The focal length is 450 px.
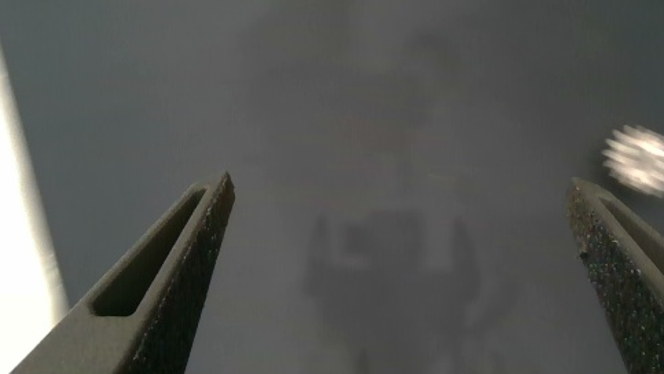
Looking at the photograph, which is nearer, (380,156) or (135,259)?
(135,259)

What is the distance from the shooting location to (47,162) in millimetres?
373

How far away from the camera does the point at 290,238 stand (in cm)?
35.2

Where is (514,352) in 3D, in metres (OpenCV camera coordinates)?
(0.141, 0.128, 0.330)

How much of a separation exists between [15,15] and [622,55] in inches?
18.83

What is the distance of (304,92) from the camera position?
1.156 ft

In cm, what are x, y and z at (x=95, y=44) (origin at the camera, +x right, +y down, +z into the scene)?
(-18.8, -11.4, 37.1)

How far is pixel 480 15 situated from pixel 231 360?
333mm

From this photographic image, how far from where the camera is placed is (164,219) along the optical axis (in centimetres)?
10.7

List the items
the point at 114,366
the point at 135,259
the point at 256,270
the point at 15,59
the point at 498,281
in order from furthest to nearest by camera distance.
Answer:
1. the point at 15,59
2. the point at 256,270
3. the point at 498,281
4. the point at 135,259
5. the point at 114,366

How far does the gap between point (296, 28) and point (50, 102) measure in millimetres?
207

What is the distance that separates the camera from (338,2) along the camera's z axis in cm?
35.1

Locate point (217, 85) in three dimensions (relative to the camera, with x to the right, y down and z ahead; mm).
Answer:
(-89, -79, 359)

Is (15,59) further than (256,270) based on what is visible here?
Yes

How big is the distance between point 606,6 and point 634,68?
0.169 feet

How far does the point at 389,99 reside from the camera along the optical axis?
34.5 cm

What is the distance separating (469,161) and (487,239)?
6.2 cm

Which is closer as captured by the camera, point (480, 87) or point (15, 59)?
point (480, 87)

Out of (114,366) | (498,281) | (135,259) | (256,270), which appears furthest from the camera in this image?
(256,270)

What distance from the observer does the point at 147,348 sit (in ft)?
0.251

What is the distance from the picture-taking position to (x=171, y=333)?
0.282 ft

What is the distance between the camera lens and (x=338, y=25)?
1.150 feet
